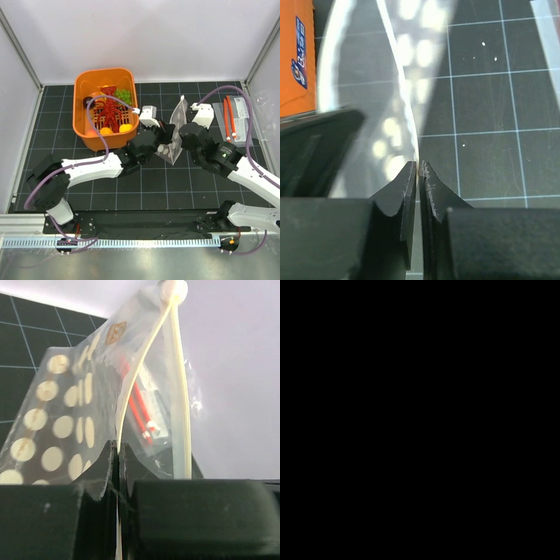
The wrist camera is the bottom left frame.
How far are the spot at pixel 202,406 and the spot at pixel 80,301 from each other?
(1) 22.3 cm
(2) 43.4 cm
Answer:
2
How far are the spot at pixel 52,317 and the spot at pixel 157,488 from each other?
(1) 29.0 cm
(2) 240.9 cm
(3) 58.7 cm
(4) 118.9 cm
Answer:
3
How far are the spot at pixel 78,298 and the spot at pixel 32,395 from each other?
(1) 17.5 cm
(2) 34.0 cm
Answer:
2
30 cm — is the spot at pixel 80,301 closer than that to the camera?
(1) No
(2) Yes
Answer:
1
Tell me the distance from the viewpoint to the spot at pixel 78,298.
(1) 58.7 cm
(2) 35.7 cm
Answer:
1
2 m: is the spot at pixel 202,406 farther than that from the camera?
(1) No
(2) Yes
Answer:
1
